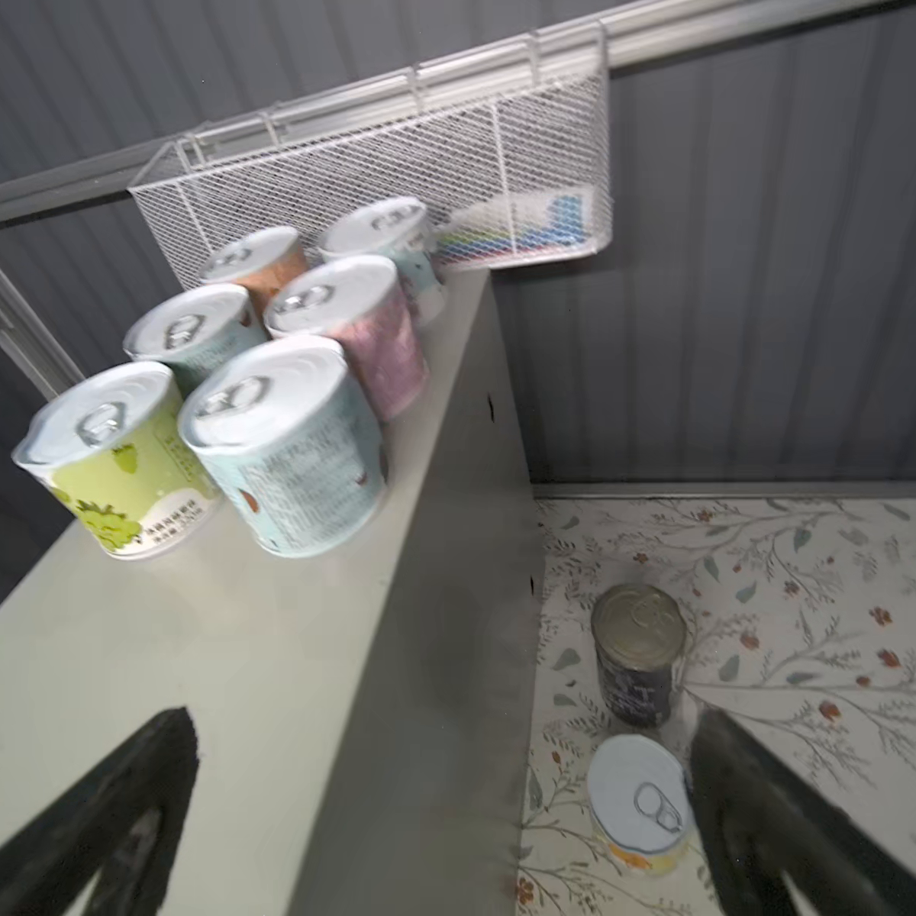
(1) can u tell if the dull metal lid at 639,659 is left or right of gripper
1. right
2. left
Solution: 1
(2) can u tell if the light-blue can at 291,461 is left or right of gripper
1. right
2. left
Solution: 2
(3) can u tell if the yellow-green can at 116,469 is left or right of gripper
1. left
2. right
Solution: 1
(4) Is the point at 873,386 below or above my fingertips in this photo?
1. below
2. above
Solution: 2
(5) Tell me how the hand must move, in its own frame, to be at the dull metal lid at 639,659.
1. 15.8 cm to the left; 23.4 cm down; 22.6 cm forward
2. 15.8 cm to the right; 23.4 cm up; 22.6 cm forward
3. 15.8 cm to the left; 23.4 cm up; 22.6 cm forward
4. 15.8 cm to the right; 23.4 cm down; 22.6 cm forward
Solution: 4
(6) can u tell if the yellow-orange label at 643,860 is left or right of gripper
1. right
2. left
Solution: 1
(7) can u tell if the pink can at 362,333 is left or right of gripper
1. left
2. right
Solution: 1
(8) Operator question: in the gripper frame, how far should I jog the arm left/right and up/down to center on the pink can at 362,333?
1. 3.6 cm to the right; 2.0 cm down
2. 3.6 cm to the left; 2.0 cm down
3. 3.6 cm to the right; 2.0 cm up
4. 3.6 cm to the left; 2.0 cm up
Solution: 4
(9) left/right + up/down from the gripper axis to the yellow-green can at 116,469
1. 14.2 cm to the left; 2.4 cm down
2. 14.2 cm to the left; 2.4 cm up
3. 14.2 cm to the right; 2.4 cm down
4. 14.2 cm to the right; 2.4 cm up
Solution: 1
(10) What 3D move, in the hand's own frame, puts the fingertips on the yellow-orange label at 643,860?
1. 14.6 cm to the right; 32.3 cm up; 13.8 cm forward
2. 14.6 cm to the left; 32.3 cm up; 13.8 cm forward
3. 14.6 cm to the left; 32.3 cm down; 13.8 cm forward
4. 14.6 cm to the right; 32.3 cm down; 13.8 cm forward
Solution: 4
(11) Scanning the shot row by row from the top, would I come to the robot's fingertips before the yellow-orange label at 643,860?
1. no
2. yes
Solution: 2
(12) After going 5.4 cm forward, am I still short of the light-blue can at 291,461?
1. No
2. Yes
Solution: 2
